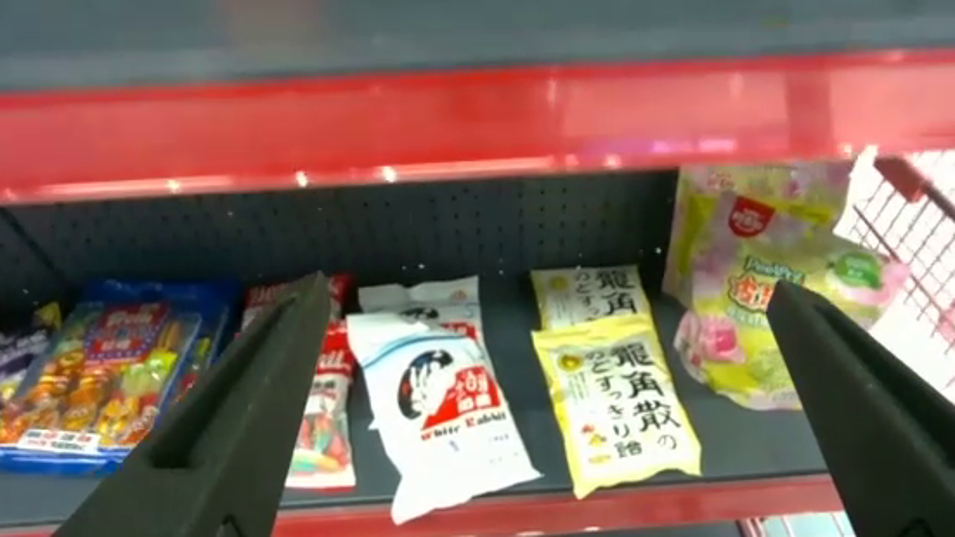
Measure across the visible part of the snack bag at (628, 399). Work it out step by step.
Physical size ≈ 11.7 cm
Edges: (558, 419), (673, 388)
Size in pixels = √((673 − 558)² + (419 − 388)²) = 119 px
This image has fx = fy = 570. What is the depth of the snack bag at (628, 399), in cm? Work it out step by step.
Depth = focal length × physical size / size in pixels = 570 × 11.7 / 119 = 56.0 cm
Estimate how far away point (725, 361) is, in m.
0.55
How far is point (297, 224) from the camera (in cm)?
60.6
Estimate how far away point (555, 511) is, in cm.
50.3
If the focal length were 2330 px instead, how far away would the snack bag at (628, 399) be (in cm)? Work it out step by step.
Depth = focal length × physical size / size in pixels = 2330 × 11.7 / 119 = 229.1 cm
